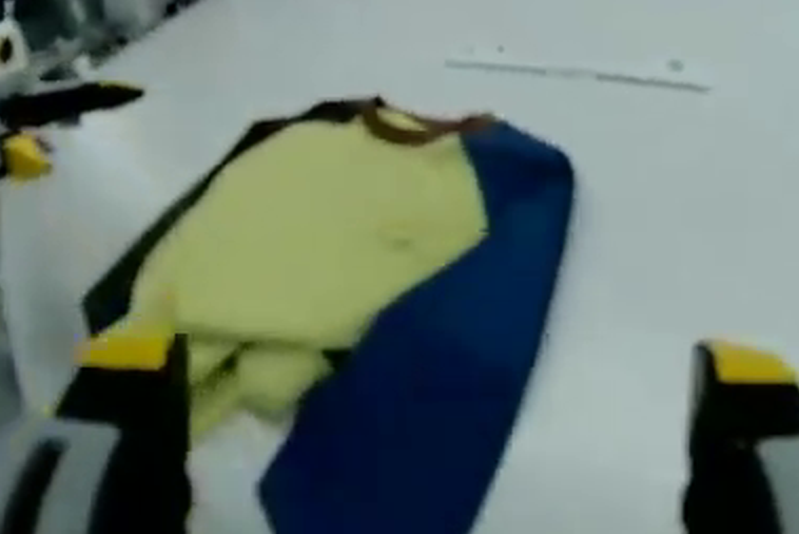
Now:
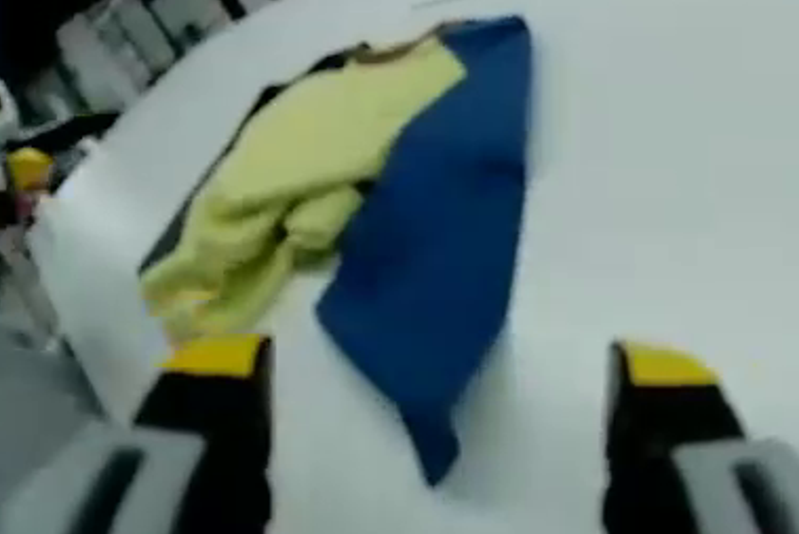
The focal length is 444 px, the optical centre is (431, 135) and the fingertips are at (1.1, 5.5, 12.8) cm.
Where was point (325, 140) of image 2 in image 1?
[306, 243]
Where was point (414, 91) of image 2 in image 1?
[420, 218]
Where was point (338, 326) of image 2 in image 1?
[278, 513]
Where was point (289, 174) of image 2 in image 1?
[255, 295]
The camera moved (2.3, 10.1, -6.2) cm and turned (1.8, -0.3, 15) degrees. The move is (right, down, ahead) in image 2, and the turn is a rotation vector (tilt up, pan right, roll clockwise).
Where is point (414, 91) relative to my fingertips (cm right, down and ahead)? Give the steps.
Same point in image 1: (420, 218)
Lens distortion: small
Corrected for the turn = (420, 218) rotated by (-1.8, 0.3, -15) degrees = (446, 232)
Shift in y = 232 - 91 = 141 px
Pixels from centre = 232 - 135 = 97 px
Depth = (focal length * move down - pixels from centre * move ahead) / shift = (444 * 10.1 - 97 * (-6.2)) / 141 = (4484.4 - (-601.4)) / 141 = 5085.8 / 141 = 36.1 cm
Right of the camera = (x - centre x) * depth / focal length = (414 - 431) * 36.1 / 444 = -1.4 cm
Down from the camera = (y - centre y) * depth / focal length = (91 - 135) * 36.1 / 444 = -3.6 cm
From the fingertips = (right, down, depth) - fingertips = (-1.4, -3.6, 36.1) - (1.1, 5.5, 12.8) = (-2.5, -9.1, 23.3) cm
Between the fingers? no
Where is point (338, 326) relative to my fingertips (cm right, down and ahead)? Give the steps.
Same point in image 1: (278, 513)
Lens distortion: too large to triangulate
Depth by eye ~ 20.3 cm
Right of the camera ~ -4.6 cm
Down from the camera ~ 9.5 cm
From the fingertips = (right, down, depth) - fingertips = (-4.6, 9.5, 20.3) - (1.1, 5.5, 12.8) = (-5.7, 4.0, 7.5) cm
Between the fingers? no
